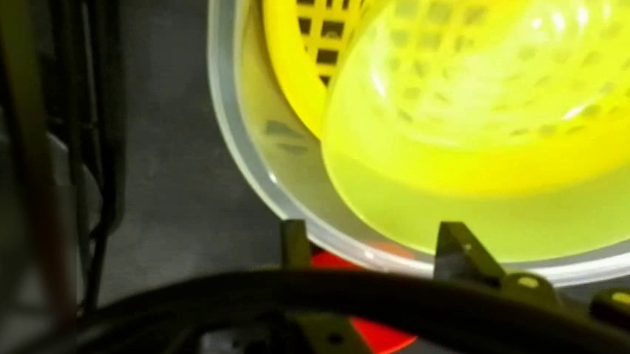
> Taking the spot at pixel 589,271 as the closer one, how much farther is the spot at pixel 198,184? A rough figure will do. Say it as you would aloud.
eight centimetres
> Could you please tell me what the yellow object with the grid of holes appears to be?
It appears to be a plastic colander or basket.
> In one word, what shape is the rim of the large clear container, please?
Round
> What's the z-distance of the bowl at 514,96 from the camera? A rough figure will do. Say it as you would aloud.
twenty centimetres
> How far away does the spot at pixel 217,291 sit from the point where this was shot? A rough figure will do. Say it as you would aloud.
eleven centimetres
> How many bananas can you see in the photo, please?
There are none.
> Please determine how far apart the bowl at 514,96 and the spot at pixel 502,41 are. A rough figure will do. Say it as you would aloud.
two centimetres
